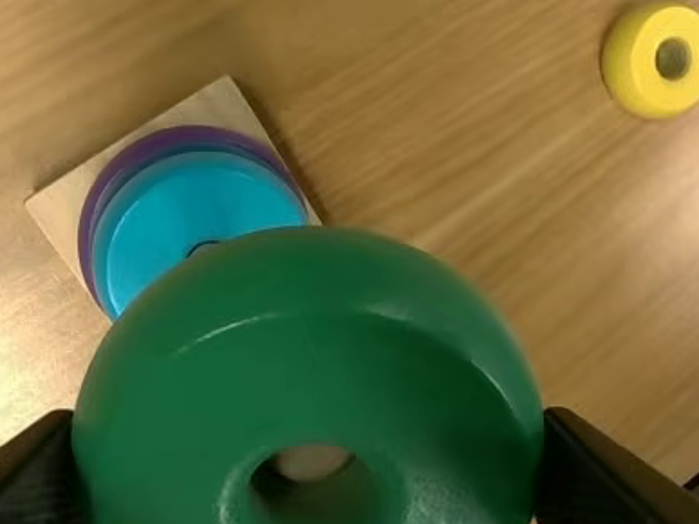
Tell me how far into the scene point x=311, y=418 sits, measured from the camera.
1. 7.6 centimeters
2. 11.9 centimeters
1
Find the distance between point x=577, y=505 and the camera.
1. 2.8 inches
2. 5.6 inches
1
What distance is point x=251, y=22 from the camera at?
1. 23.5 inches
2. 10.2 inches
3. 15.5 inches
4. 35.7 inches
2
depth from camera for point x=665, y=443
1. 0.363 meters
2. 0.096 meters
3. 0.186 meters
1
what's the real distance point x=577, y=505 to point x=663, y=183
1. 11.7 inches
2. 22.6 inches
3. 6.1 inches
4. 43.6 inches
1
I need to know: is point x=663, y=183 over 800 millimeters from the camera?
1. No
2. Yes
1
